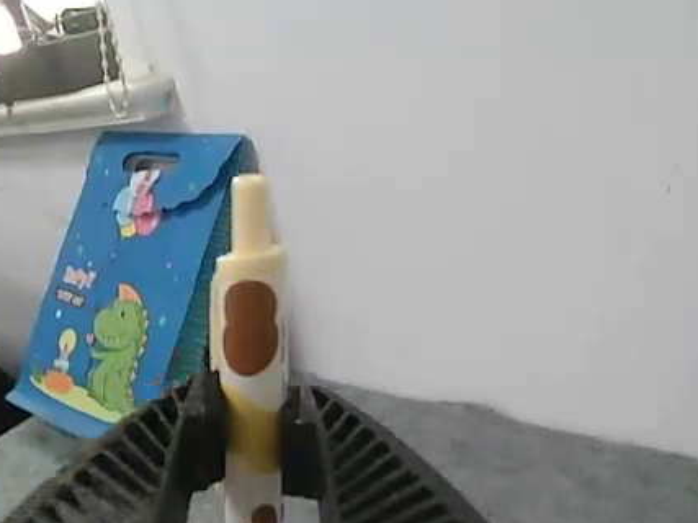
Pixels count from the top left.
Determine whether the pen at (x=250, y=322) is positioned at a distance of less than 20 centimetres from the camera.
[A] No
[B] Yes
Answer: B
